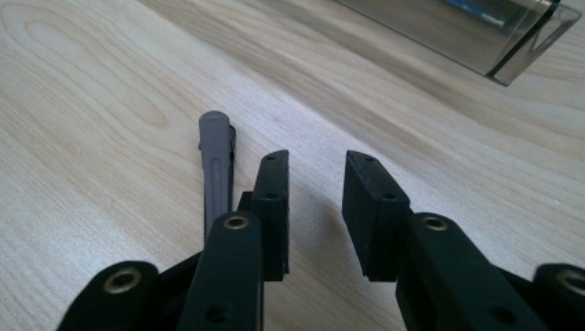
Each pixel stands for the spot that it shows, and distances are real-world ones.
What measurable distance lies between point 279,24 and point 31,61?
0.409 feet

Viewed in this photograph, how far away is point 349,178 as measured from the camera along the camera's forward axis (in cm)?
9.3

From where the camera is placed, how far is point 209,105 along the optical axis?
5.40 inches

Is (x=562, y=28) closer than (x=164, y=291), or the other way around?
(x=164, y=291)

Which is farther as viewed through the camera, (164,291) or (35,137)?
(35,137)

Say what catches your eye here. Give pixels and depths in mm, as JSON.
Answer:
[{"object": "grey clip", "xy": [217, 168], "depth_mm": 116}]

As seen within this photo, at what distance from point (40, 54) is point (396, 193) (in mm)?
180

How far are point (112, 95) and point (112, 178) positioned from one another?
0.140 feet

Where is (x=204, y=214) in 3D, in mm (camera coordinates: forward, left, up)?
(114, 33, -19)

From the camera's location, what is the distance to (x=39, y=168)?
0.406 feet

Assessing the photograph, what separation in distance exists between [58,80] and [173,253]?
0.105 m

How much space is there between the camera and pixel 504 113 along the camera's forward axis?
137 millimetres

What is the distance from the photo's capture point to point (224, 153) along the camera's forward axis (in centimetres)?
11.7

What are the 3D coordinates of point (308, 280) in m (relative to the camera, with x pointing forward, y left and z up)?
(0.107, -0.006, -0.041)

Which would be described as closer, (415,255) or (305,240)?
(415,255)

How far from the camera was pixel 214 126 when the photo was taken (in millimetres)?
118

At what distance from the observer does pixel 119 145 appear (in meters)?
0.128

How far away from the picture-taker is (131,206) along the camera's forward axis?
0.118 m
